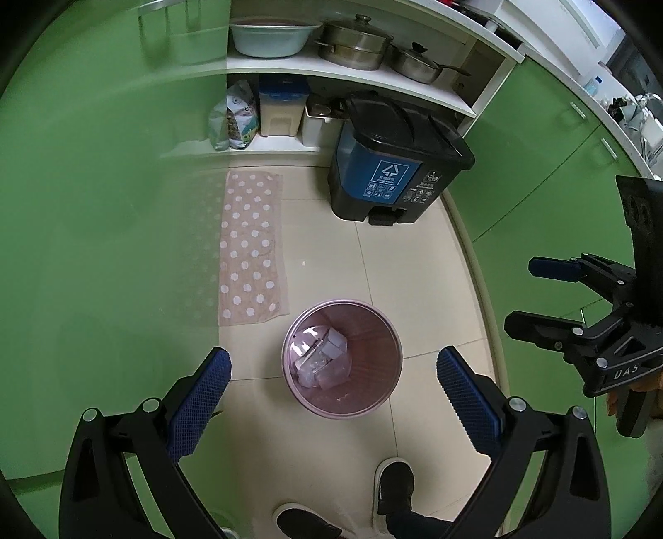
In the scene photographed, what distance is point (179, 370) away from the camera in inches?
10.94

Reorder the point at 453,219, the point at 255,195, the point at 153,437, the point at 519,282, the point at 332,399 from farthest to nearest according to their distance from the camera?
the point at 453,219 > the point at 255,195 > the point at 519,282 > the point at 332,399 > the point at 153,437

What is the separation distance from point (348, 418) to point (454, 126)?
112.5 centimetres

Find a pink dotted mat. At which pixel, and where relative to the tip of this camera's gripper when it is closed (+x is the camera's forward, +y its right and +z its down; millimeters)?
(252, 248), offset (639, -254, -134)

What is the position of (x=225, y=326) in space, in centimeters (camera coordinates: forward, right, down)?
(66.0, -30.3, 12.8)

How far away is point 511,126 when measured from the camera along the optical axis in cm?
59.3

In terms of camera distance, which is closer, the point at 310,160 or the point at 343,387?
the point at 343,387

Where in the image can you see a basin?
(269,37)

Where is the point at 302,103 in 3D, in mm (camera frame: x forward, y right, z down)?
(726, -108, -615)

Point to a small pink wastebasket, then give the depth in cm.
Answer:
(389,344), 46.0 cm

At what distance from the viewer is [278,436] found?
576 millimetres

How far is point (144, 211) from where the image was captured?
0.198 meters

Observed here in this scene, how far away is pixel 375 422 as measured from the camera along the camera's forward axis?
64.6 cm

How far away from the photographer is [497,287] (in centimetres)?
78.9

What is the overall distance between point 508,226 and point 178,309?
0.941m

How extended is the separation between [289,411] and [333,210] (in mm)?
680

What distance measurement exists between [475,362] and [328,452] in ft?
1.950

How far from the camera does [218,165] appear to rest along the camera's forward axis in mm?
627

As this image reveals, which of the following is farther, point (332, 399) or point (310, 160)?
point (310, 160)

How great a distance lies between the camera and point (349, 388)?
0.532 metres
